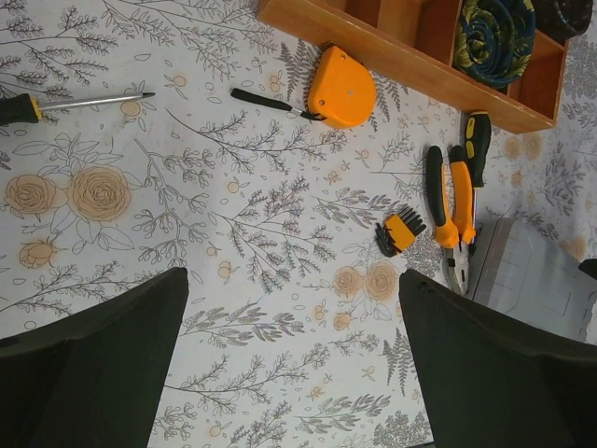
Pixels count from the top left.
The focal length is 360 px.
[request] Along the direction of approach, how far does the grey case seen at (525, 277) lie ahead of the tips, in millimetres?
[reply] I'd say 128 mm.
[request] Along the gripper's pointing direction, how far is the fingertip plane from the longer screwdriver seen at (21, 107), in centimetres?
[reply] Estimated 12 cm.
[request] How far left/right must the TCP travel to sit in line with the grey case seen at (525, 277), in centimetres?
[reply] Maybe 25 cm to the right.
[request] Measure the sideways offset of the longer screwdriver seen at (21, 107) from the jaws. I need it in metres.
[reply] 0.17 m to the left to line up with the longer screwdriver seen at (21, 107).
